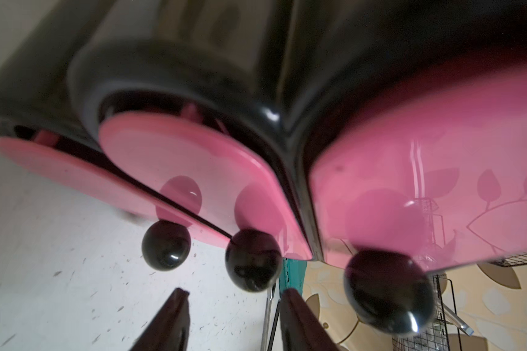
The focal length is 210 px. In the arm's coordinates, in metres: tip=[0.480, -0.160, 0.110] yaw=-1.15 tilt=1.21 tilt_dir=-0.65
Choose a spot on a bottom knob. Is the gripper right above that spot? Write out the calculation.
Bottom knob: at (158, 253)
Where the gripper would land: (236, 298)
Gap right in the picture ≈ 0.006 m, ignoring height (the point only appears left of the landing spot because of the viewpoint)
Gap up in the picture ≈ 0.011 m
Picture right, in the arm's axes = (cos(yaw), sin(yaw)) = (cos(-1.15), sin(-1.15)) = (0.408, -0.913)
Picture up, in the arm's axes = (-sin(yaw), cos(yaw)) = (0.913, 0.408)
Move = gap right · picture right + gap up · picture up = 0.006 · (0.408, -0.913) + 0.011 · (0.913, 0.408) = (0.012, -0.001) m
Goal = tip + move = (0.480, -0.160) + (0.012, -0.001) = (0.492, -0.161) m
Distance to move = √(0.012² + (-0.001)²) = 0.012 m
Lined up (within 0.02 m)? 0.012 < 0.02, so yes
